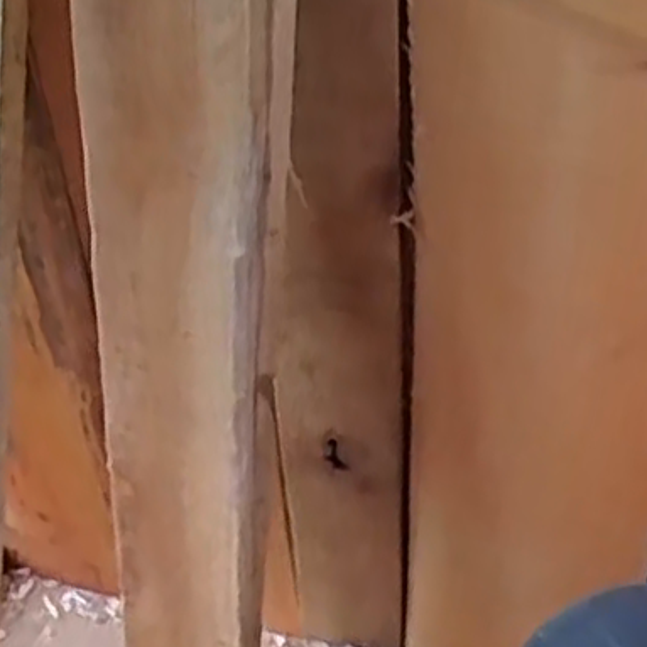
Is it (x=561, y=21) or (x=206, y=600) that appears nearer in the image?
(x=561, y=21)

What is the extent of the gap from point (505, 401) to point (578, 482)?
5.2 cm

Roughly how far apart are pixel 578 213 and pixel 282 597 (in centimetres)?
32.0

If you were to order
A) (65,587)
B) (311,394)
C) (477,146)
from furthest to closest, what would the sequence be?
(65,587) → (311,394) → (477,146)

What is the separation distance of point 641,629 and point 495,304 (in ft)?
0.444

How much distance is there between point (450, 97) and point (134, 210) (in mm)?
117

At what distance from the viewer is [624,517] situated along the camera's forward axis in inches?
19.24

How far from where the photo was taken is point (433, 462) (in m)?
0.515

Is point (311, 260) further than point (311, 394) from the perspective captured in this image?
No

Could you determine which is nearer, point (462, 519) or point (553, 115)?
point (553, 115)

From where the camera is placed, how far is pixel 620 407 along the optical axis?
456 millimetres

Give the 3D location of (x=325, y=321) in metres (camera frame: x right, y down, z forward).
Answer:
(0.001, 0.000, 0.479)

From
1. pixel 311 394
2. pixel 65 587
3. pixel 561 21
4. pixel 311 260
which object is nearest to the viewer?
pixel 561 21

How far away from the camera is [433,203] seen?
428mm

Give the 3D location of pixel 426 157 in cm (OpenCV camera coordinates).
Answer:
(3.8, -6.1, 41.7)

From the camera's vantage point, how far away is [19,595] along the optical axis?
685 millimetres

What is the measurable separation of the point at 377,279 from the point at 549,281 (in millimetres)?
70

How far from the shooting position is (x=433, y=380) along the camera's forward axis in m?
0.482

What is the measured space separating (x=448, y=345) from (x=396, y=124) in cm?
10.3

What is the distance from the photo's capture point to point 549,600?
1.790 feet

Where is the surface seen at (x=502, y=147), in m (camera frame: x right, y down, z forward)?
(0.064, -0.062, 0.404)

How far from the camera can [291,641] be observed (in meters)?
0.651

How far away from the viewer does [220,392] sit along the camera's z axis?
1.307 feet
